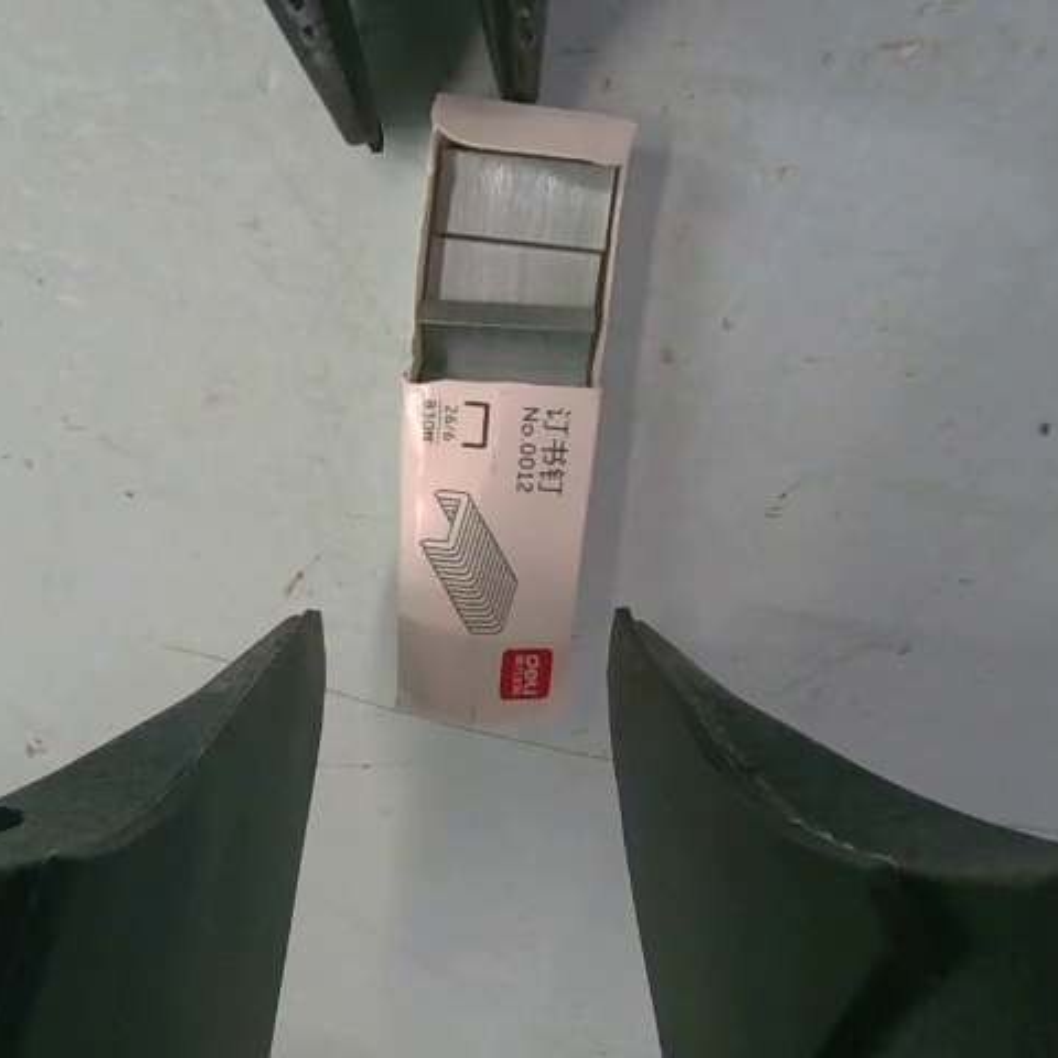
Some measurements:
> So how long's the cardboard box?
9.4cm
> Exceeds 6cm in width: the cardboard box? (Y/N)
N
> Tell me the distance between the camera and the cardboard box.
14.1cm
